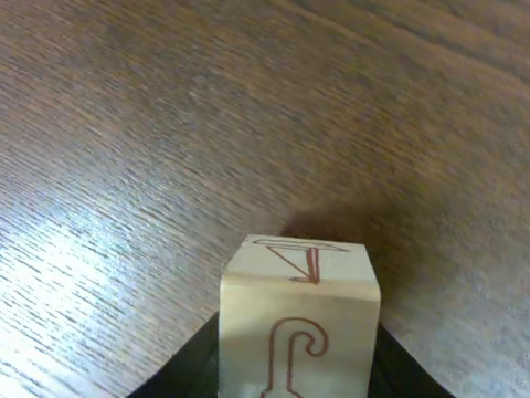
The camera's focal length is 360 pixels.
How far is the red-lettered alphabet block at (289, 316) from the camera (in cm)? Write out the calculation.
Real size ≈ 2.9 cm
Edges: (219, 315), (378, 318)
Size in pixels = √((378 − 219)² + (318 − 315)²) = 159 px
Depth = focal length × real size / size in pixels = 360 × 2.9 / 159 = 6.6 cm
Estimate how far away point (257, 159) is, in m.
0.101
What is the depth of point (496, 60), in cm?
8.5
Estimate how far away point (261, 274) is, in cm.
6.7
